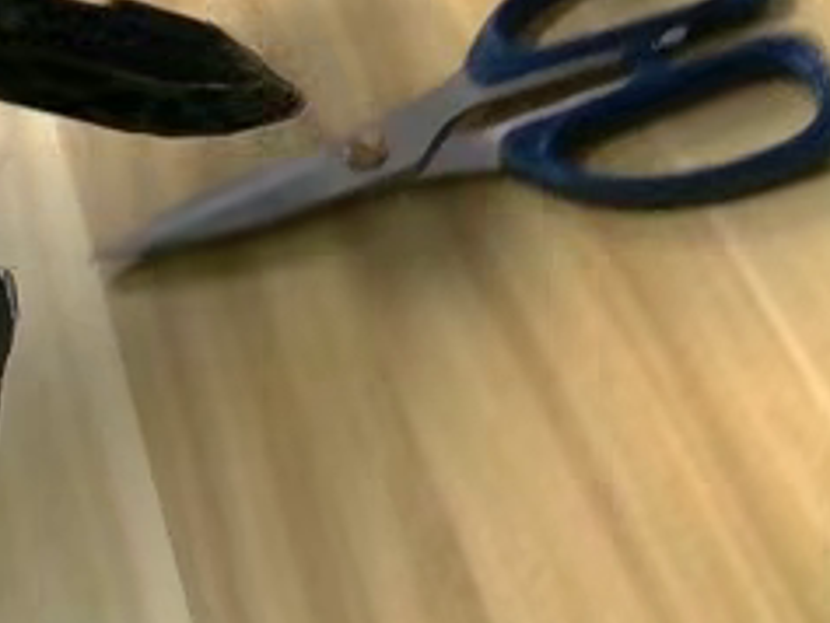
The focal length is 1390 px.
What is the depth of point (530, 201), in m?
0.322
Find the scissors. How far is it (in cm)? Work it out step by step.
Location: (611, 75)
Edge pixels: (135, 232), (775, 35)
Size in the image = sqrt((775 - 135)**2 + (232 - 35)**2) = 670 px
Real size ~ 16.0 cm
Depth = focal length * real size / size in the image = 1390 * 16.0 / 670 = 33.2 cm
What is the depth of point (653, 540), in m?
0.272
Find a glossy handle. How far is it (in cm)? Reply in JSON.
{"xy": [541, 145], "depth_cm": 32.1}
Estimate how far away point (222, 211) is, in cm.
33.4
